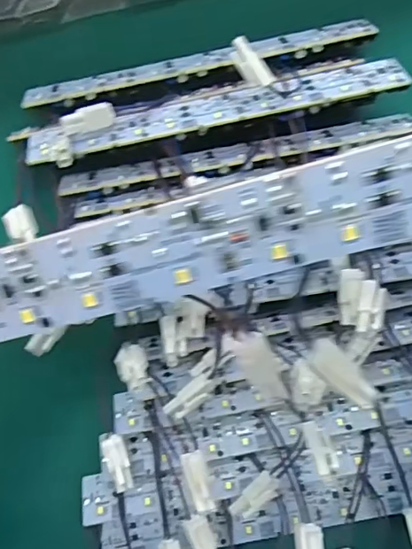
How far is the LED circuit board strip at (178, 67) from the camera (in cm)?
29.9
